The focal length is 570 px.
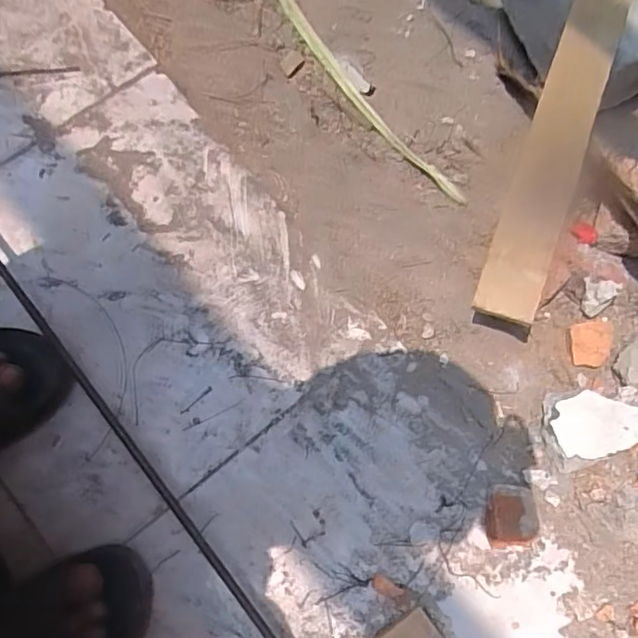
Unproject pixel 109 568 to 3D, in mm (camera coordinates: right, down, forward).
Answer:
(-179, 214, 466)

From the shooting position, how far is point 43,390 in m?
0.506

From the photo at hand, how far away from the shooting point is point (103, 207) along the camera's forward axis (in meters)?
0.606

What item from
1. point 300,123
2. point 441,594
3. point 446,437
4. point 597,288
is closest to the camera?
point 441,594

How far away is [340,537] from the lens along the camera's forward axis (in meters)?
0.495

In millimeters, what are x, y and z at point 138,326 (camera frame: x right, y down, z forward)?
(-177, 11, 563)

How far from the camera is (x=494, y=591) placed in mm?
478

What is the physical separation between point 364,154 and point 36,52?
37.8cm

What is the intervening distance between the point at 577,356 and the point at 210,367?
1.232 feet

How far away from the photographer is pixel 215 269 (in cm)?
58.5

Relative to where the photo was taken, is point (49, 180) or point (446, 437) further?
point (49, 180)

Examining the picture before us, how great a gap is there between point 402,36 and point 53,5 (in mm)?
406

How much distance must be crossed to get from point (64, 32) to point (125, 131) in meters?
0.139

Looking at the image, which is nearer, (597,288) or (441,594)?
(441,594)

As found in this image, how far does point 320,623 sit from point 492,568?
0.531ft

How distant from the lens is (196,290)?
1.900ft

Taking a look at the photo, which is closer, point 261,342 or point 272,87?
point 261,342

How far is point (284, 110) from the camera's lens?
661mm

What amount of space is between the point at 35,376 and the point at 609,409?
1.730ft

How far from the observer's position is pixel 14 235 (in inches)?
23.40

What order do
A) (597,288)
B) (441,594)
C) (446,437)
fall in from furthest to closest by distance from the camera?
(597,288) > (446,437) > (441,594)

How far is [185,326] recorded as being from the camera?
564 millimetres

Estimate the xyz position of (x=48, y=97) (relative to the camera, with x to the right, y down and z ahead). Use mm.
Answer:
(-292, -235, 651)
